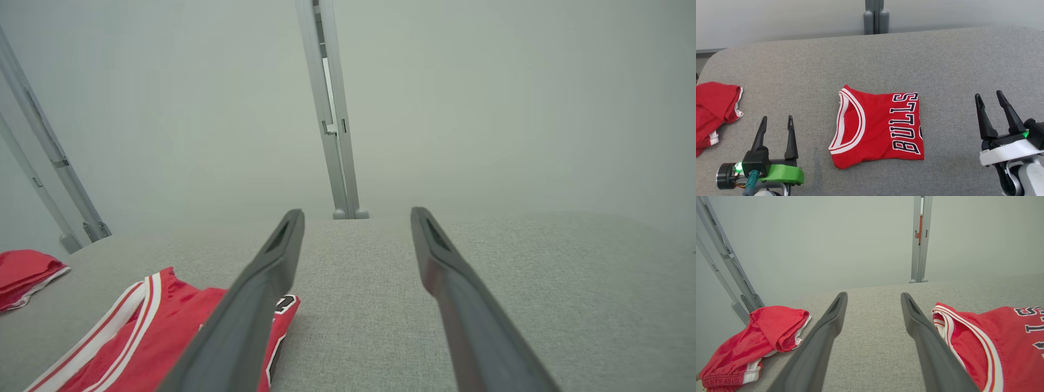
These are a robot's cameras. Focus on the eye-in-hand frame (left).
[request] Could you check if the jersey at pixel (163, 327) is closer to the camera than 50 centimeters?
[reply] yes
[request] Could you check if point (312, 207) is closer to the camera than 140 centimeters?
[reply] yes
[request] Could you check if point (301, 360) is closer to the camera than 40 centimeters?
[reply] yes
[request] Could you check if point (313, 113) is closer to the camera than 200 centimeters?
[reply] yes
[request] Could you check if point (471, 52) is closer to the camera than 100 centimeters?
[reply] yes
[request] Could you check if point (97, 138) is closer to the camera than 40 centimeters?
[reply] no
